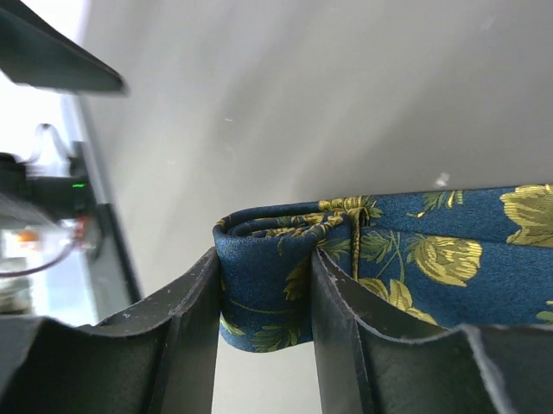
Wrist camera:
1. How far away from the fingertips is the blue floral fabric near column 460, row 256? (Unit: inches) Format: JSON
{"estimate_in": 3.0}
